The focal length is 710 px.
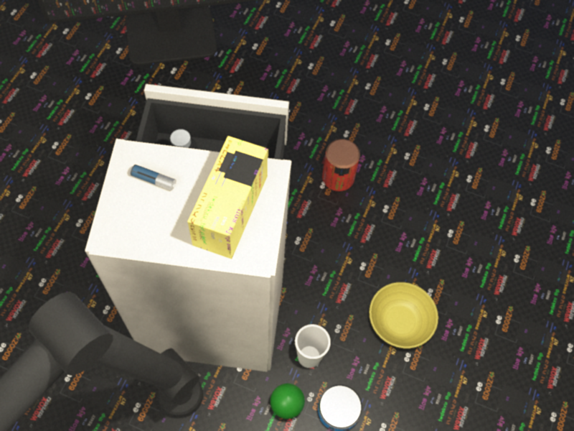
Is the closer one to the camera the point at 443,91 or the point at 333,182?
the point at 333,182

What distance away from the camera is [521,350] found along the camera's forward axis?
1.46m

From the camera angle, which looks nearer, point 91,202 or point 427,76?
point 91,202

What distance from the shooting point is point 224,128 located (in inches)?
46.39

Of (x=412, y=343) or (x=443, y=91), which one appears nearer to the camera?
(x=412, y=343)

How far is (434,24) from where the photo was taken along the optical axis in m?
1.85

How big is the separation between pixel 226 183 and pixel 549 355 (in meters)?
0.87

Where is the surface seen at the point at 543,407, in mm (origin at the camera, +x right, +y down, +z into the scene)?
(511, 382, 1413)

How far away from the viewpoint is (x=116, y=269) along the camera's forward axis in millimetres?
1018

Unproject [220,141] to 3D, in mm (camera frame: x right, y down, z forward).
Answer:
(-113, -126, 1211)

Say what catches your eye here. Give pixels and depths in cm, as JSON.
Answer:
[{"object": "ball", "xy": [287, 401], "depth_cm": 133.6}, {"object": "battery", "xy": [153, 177], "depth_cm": 101.6}]

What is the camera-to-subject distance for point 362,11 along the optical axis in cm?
186.4

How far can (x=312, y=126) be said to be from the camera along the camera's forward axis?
1.70 m

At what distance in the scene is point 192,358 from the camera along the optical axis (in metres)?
1.41

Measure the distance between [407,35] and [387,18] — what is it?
0.244ft

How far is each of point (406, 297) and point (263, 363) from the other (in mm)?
339

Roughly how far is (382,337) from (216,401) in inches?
13.87

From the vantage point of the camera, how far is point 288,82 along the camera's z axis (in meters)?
1.75
